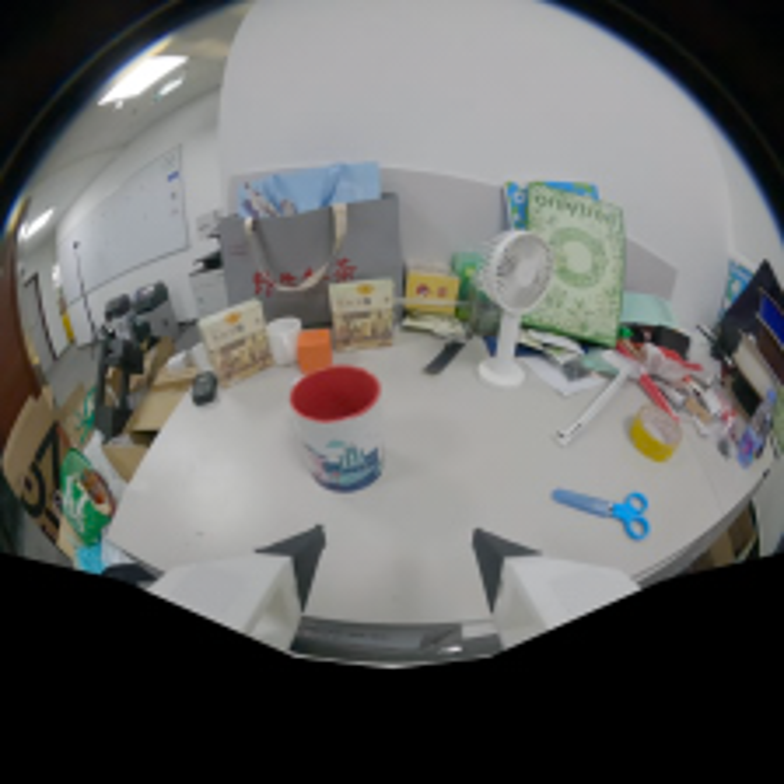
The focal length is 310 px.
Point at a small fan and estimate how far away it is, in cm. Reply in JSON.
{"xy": [509, 302], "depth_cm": 34.9}
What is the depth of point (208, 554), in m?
0.221
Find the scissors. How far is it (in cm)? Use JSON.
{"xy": [607, 509], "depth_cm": 23.7}
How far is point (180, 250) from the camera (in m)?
2.031
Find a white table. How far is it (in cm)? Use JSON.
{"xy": [211, 474], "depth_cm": 30.1}
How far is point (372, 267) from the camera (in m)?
0.491
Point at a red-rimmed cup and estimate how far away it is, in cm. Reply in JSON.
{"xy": [337, 428], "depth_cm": 23.8}
